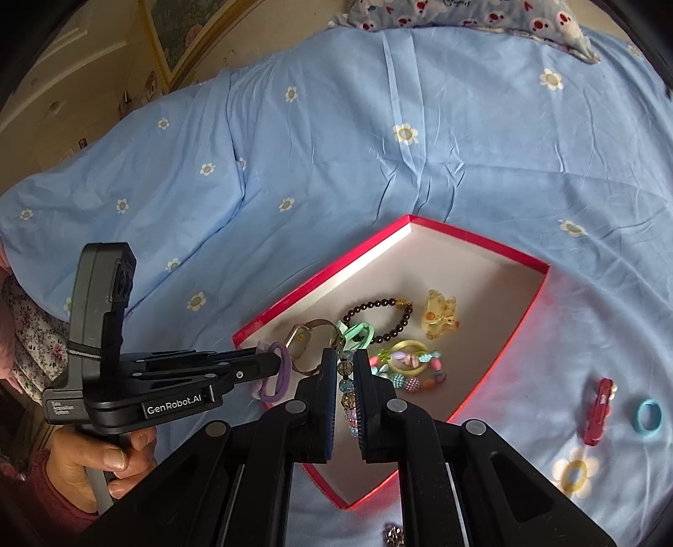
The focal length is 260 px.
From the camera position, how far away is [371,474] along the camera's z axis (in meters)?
0.150

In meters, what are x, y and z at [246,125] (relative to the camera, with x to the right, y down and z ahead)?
(-0.289, -0.497, 0.632)

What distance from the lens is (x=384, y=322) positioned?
255 mm

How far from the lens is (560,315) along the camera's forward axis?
183 mm

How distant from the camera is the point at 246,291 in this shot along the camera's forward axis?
15.15 inches

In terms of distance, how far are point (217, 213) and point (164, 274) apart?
23.3cm

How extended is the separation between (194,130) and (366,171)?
0.643m

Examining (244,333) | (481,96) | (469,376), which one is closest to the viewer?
(469,376)

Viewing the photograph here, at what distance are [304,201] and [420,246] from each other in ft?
1.098

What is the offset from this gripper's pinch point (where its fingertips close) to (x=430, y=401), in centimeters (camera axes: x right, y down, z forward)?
(6.8, 5.0, 5.0)

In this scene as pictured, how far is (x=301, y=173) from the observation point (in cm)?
57.4

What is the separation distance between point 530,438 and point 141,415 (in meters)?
0.241

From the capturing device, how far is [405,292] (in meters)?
0.277

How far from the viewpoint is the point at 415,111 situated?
382 mm

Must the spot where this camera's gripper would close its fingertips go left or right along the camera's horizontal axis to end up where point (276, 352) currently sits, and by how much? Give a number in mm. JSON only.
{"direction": "left", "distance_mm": 53}

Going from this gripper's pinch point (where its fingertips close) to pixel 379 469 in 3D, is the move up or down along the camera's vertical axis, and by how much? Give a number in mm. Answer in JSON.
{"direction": "down", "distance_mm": 92}

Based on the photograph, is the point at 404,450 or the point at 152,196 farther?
the point at 152,196

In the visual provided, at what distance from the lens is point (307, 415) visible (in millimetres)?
72

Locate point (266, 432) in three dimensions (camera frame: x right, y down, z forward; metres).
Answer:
(-0.021, 0.039, 0.061)

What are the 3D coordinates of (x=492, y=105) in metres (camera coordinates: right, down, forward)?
(0.262, -0.320, 0.309)

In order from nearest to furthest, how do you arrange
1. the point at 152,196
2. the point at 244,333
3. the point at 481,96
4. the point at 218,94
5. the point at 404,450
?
1. the point at 404,450
2. the point at 244,333
3. the point at 481,96
4. the point at 152,196
5. the point at 218,94

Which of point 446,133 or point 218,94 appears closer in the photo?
point 446,133

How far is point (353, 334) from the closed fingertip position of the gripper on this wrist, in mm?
111

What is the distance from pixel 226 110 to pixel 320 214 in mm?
583

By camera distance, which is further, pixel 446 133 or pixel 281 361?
pixel 446 133

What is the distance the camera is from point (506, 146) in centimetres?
32.0

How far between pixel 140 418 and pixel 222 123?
2.915 ft
